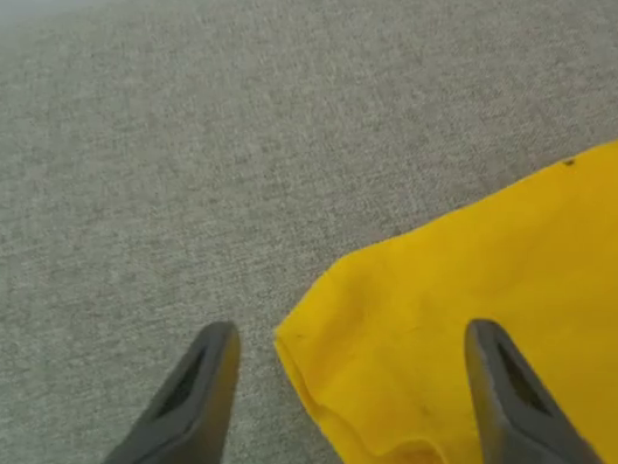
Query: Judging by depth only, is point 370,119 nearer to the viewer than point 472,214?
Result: nope
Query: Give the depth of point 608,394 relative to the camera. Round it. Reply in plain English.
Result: Its depth is about 13 cm.
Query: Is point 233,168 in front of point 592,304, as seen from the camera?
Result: nope
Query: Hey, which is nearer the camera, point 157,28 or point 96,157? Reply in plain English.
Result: Pretty sure it's point 96,157.
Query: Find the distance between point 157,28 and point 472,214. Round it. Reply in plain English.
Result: roughly 13 cm
